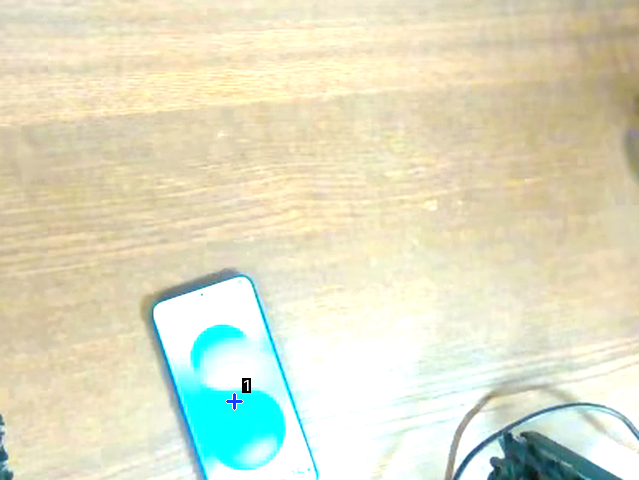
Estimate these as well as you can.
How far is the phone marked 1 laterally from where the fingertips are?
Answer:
1.8 cm left
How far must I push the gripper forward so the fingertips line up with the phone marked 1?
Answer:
22.0 cm
